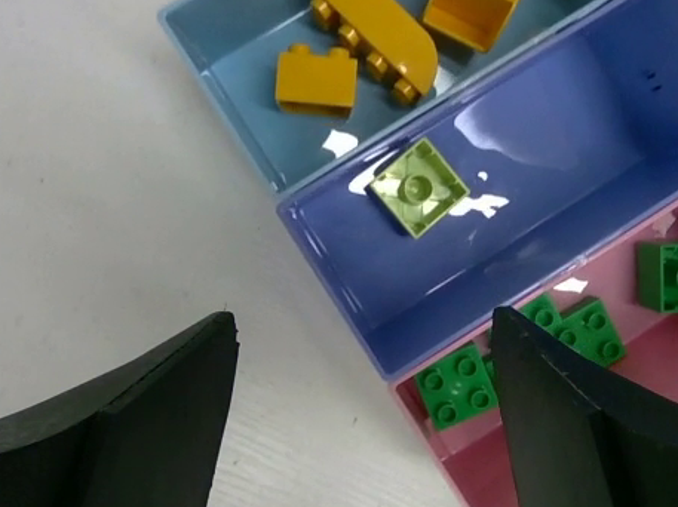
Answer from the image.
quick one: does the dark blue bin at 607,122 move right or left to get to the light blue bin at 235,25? Left.
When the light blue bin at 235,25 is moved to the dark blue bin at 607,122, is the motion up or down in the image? Down.
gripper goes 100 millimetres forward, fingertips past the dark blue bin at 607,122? No.
